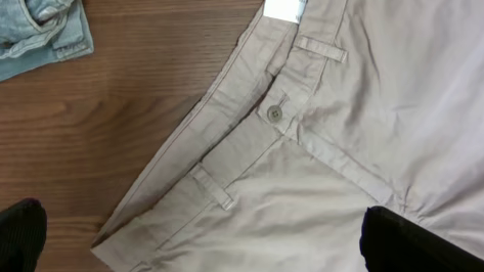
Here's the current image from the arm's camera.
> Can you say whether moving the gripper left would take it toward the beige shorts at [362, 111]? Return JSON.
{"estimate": false}
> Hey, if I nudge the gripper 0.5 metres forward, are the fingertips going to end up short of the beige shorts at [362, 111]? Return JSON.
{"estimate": false}
